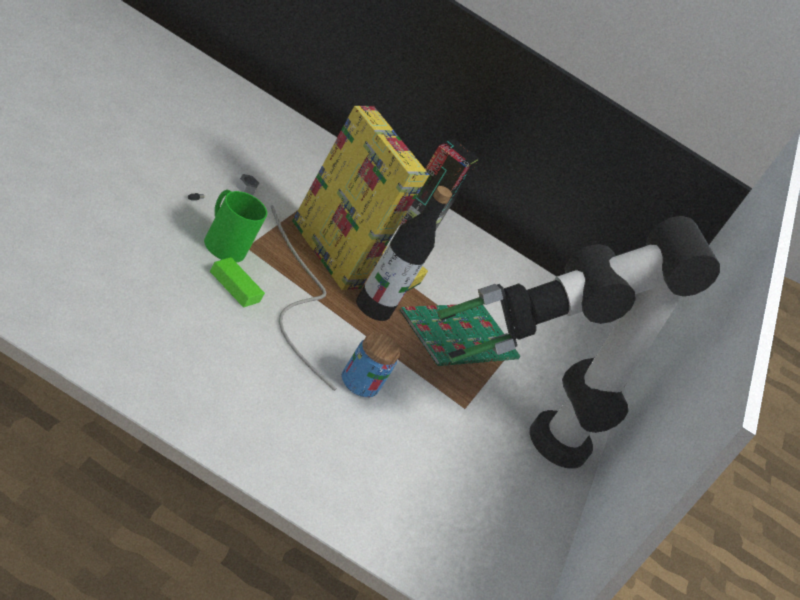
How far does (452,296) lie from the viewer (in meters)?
2.985

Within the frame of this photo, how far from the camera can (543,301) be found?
2475mm

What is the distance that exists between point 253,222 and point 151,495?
0.993 meters

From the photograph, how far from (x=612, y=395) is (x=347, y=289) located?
1.842ft

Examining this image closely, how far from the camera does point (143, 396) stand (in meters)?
2.344

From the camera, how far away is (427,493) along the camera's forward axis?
249.0cm

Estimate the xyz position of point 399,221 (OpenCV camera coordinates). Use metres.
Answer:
(-0.001, -0.149, 2.750)

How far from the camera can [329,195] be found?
9.269ft

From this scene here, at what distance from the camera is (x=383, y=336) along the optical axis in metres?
2.593

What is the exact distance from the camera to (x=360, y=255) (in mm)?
2771

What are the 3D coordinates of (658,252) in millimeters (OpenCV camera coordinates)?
(441, -81, 2466)

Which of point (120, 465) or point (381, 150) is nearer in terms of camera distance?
point (381, 150)

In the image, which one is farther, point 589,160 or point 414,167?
point 589,160

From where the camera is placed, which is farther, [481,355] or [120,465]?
[120,465]

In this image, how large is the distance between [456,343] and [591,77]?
271.7 centimetres

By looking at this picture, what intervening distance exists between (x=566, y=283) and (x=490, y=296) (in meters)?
0.136

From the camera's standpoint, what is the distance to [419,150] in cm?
326.5
